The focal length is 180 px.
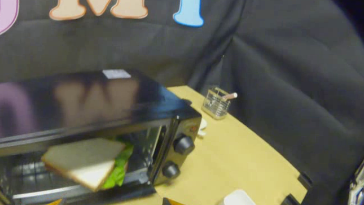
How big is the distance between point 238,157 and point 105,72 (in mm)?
446

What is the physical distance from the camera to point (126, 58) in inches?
26.61

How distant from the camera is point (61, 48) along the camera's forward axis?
1.647 feet

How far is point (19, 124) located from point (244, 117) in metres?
1.167

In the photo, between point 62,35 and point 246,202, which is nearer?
point 246,202

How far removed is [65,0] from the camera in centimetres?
42.4

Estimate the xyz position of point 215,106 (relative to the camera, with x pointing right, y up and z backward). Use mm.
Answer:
(132, -16, -710)

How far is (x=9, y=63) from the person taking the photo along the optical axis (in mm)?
397

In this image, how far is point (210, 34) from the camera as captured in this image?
87.0 centimetres

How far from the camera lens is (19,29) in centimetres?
37.1

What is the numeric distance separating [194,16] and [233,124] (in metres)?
0.543

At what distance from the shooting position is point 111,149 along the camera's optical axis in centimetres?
25.9

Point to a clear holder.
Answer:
(217, 101)

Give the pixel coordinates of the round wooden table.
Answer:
(247, 162)

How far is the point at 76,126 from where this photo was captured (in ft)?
0.566

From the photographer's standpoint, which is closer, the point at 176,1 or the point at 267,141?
the point at 176,1

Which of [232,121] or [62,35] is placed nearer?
[62,35]

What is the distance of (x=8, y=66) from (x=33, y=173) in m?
0.458

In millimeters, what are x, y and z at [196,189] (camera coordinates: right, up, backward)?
(45, -210, -367)
